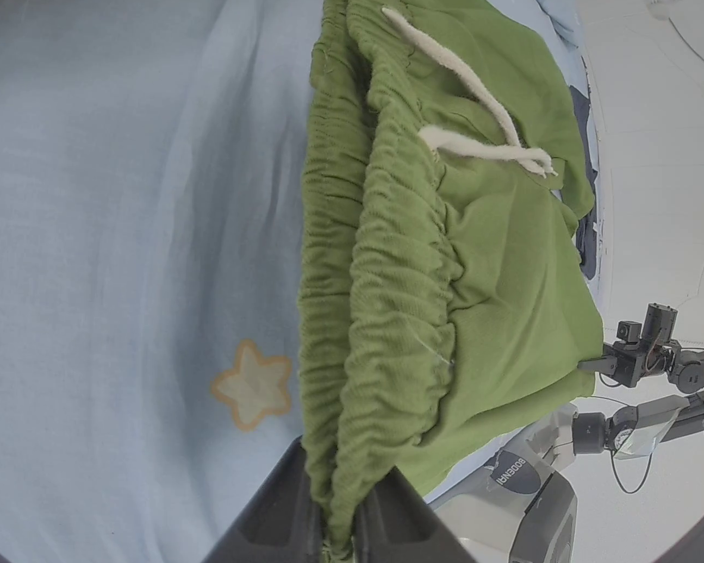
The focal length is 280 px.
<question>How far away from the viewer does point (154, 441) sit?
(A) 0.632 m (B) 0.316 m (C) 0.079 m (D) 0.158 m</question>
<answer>C</answer>
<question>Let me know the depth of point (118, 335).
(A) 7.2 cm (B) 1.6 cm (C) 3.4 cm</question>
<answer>A</answer>
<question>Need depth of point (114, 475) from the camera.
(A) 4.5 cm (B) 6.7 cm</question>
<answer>B</answer>
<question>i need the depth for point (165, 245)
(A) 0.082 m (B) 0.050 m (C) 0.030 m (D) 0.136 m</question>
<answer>A</answer>
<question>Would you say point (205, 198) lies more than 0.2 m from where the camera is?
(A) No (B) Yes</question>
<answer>A</answer>
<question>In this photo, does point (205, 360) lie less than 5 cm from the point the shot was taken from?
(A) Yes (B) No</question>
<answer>B</answer>
